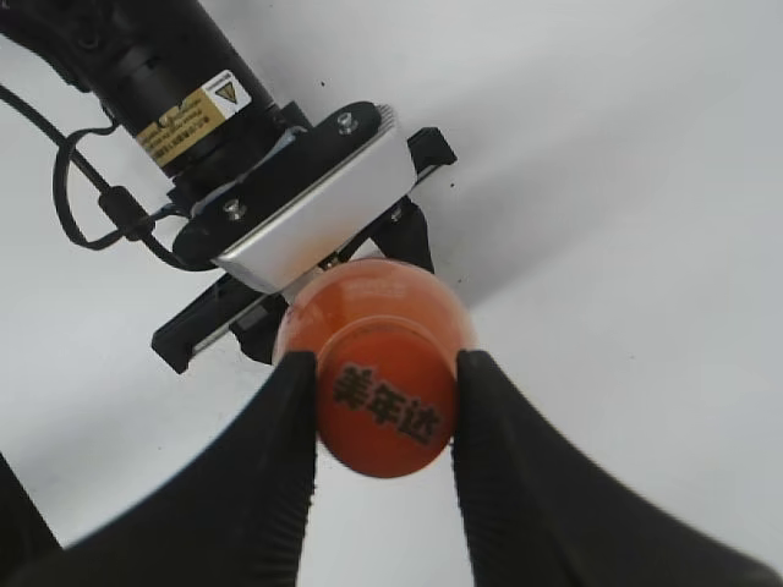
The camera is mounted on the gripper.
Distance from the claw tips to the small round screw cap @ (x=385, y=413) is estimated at 1 centimeter.
